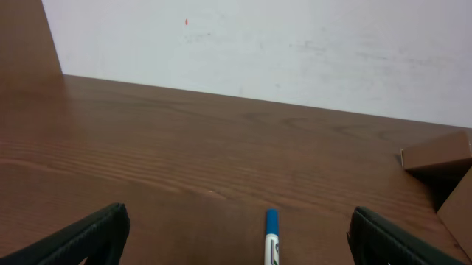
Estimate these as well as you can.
(1) How much more forward travel do the fingers need to be level with the blue marker?
Solution: 9.4 centimeters.
(2) End effector frame, image vertical: up or down toward the blue marker?
Solution: Down.
